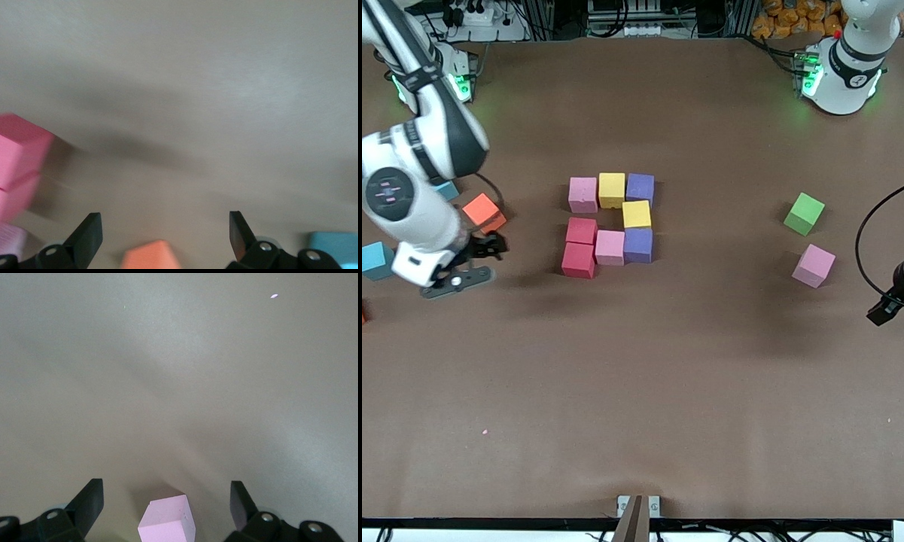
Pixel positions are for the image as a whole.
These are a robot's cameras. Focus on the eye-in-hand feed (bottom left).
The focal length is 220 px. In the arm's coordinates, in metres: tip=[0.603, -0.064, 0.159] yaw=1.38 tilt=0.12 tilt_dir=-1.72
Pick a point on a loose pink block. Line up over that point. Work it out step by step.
Loose pink block: pixel (166, 519)
Spot straight below the gripper: (187, 440)
Error right in the picture ≈ -0.025 m
Error up in the picture ≈ -0.094 m
Picture right, in the arm's axes = (cos(yaw), sin(yaw)) = (cos(1.38), sin(1.38)) = (0.190, 0.982)
Picture up, in the arm's axes = (-sin(yaw), cos(yaw)) = (-0.982, 0.190)
Move = error right * picture right + error up * picture up = -0.025 * (0.190, 0.982) + (-0.094) * (-0.982, 0.190) = (0.088, -0.042) m
Target = tip + move = (0.603, -0.064) + (0.088, -0.042) = (0.691, -0.106) m
Distance to move = sqrt(0.088^2 + (-0.042)^2) = 0.098 m
Lined up before moving (within 0.02 m)? 0.098 >= 0.02, so no
